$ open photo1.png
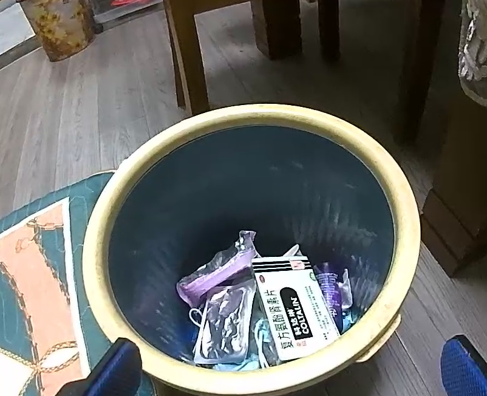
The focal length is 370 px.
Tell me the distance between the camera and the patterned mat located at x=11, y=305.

Roughly 11.6 inches

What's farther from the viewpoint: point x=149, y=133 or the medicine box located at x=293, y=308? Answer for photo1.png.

Point x=149, y=133

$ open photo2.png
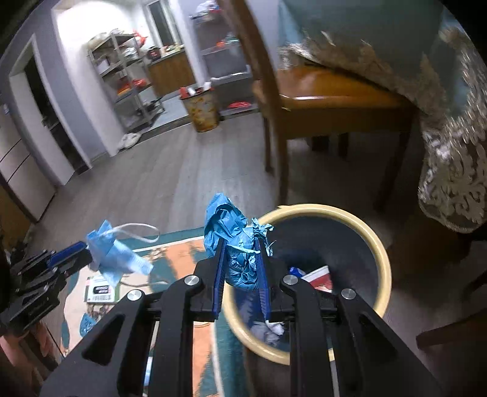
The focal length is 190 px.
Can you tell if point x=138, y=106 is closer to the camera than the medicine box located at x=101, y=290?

Nope

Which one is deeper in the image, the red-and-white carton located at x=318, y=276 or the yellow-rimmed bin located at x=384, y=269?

The red-and-white carton

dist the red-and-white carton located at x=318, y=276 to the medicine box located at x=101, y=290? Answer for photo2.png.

Roughly 20.1 inches

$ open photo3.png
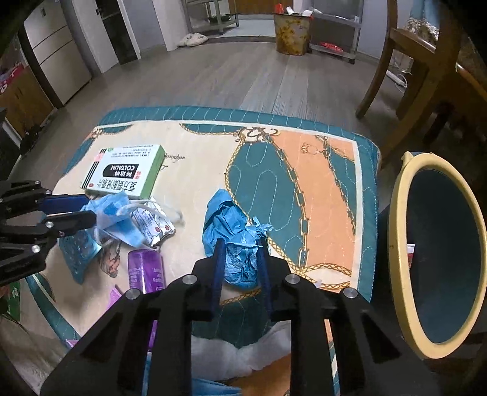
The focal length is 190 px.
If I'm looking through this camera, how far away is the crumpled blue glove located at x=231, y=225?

Roughly 5.4 inches

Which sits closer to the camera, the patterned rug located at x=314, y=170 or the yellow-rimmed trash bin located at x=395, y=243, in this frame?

The yellow-rimmed trash bin

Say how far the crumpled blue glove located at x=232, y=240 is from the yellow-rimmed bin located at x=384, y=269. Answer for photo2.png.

Roughly 9.4 inches

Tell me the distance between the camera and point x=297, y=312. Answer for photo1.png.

Roughly 14.7 inches

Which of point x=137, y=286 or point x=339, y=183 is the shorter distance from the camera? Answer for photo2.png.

Point x=137, y=286

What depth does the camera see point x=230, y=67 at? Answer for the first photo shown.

Roughly 36.2 inches

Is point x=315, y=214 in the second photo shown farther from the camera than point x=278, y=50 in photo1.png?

Nope

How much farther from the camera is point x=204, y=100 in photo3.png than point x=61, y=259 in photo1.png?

14.1 inches

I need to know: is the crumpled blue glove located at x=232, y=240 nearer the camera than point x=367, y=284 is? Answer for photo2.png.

Yep

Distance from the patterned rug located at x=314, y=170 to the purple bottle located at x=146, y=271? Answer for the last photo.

Roughly 7.3 inches

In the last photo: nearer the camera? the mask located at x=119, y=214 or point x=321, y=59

The mask located at x=119, y=214

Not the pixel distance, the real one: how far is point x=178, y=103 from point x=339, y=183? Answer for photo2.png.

Roughly 95.6 inches

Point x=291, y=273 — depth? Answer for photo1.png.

Roughly 16.1 inches

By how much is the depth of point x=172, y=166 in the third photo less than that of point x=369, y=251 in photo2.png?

1.3 inches

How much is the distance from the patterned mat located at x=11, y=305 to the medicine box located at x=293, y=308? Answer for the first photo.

Roughly 11.3 inches

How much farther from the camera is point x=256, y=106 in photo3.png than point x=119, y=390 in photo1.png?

20.8 inches

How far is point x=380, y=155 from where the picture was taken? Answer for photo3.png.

Roughly 8.7 inches

